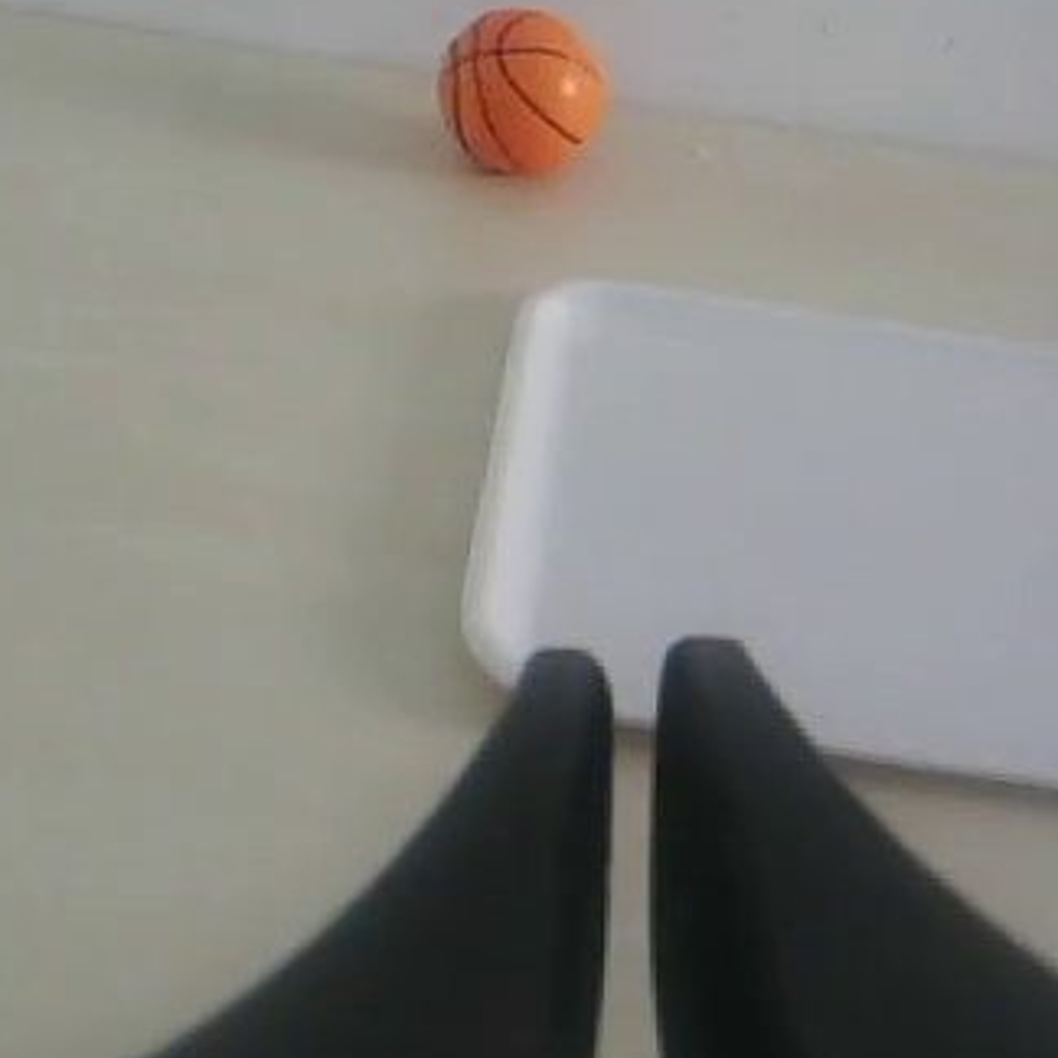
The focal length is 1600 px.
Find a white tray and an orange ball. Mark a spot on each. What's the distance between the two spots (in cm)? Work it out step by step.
White tray: pixel (1007, 560), depth ≈ 44.9 cm
Orange ball: pixel (520, 83), depth ≈ 58.2 cm
Offset in the image plane ≈ 21.6 cm
Depth offset = 58.2 - 44.9 = 13.3 cm
Straight-line distance = √(offset in the image plane² + depth offset²) = √(21.6² + 13.3²) = 25.4 cm
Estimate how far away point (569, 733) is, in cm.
10.0
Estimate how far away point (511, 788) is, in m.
0.093
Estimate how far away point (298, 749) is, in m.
0.354
